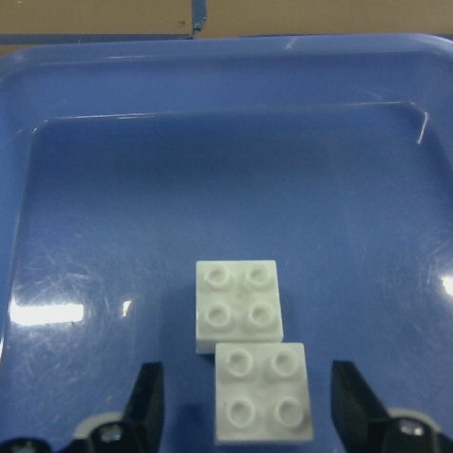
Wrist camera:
**Question:** Say whether the arm needs to shift left or right to align with the tray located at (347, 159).
**Answer:** right

**Question:** what sideways move puts the gripper in line with the white block located at (238, 310)? In mm, please. No need to be exact. Count right as positive.
**Answer:** -3

**Question:** the depth at the white block located at (238, 310)? In mm, please. No need to be exact.
**Answer:** 163

